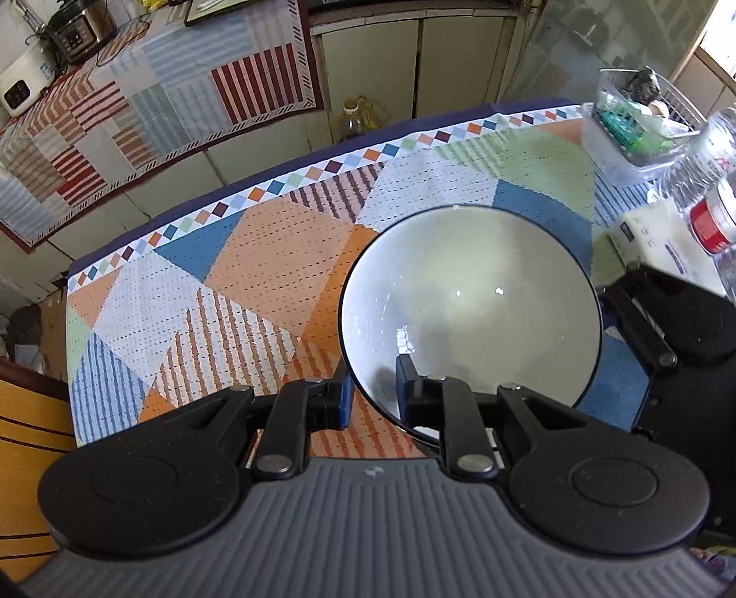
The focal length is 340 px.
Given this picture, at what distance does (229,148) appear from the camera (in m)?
1.047

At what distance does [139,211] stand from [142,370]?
1.102 meters

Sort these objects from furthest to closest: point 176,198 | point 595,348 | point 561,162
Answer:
point 176,198, point 561,162, point 595,348

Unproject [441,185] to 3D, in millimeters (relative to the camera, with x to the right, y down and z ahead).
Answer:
(73, -106, 349)

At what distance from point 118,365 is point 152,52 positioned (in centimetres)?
84.9

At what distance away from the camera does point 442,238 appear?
0.172 meters

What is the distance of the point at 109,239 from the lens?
1.118 meters

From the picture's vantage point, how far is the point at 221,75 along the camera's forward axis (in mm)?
797

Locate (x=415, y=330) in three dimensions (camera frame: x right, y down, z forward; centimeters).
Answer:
(2.2, 2.3, 17.4)

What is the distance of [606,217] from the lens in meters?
0.330

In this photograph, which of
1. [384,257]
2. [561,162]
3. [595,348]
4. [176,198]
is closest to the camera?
[595,348]

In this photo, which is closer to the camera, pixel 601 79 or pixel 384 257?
pixel 384 257

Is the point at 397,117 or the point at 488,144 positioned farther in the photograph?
the point at 397,117

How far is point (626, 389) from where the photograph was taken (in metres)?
0.258

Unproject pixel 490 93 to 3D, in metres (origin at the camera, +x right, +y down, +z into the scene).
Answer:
(0.491, -0.805, 1.220)

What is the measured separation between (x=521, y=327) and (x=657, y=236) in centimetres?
24.4

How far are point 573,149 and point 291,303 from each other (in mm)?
395

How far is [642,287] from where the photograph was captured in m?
0.136

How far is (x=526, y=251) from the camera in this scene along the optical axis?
0.537ft

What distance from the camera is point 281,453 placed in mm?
63

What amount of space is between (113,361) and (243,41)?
882 millimetres

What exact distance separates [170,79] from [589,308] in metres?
1.079

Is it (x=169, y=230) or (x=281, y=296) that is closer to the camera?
(x=281, y=296)
